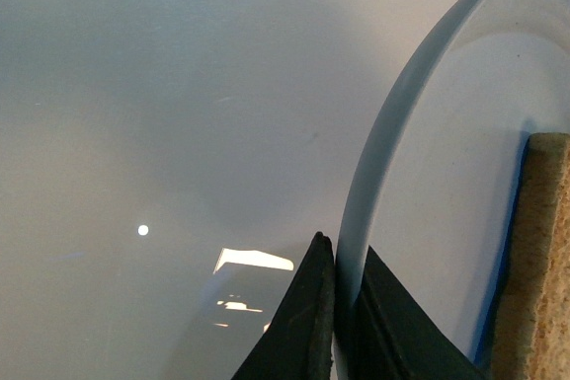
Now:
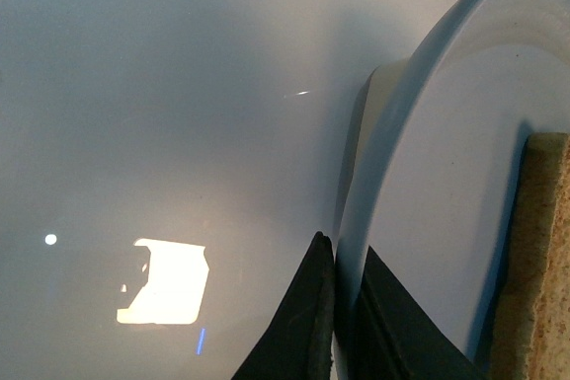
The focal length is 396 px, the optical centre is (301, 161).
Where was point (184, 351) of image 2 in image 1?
out of view
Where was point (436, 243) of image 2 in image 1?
moved
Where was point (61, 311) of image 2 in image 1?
hidden
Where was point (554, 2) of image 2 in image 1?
moved
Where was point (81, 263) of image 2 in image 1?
hidden
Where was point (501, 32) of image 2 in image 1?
moved
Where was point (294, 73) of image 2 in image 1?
hidden
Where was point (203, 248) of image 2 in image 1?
hidden
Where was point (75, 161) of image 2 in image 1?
hidden
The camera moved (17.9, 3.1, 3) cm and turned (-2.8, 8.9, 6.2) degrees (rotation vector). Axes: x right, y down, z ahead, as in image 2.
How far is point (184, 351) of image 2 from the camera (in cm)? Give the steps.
Same point in image 1: out of view, so can't triangulate
Estimated depth ≈ 36.0 cm
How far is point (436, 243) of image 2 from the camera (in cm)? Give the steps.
Same point in image 1: it moved, so can't triangulate
Estimated depth ≈ 12.6 cm
